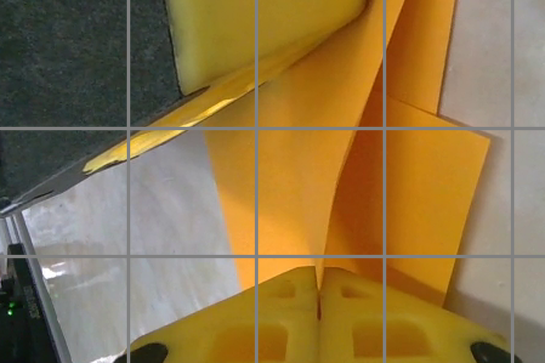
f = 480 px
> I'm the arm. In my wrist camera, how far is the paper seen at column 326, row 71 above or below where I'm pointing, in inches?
Up: 1.4 inches.
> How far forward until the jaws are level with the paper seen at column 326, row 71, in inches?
1.0 inches.
